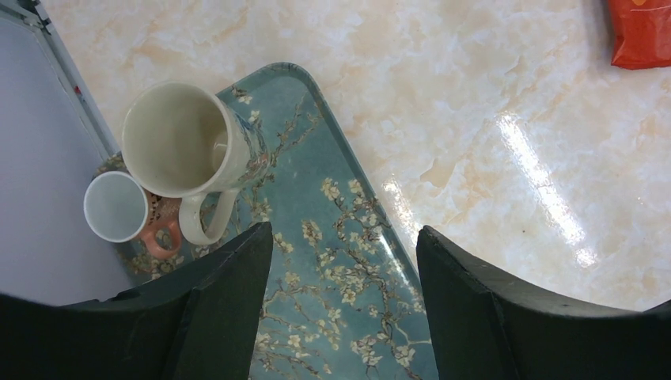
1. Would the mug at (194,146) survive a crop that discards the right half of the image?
yes
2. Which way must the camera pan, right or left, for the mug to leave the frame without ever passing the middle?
right
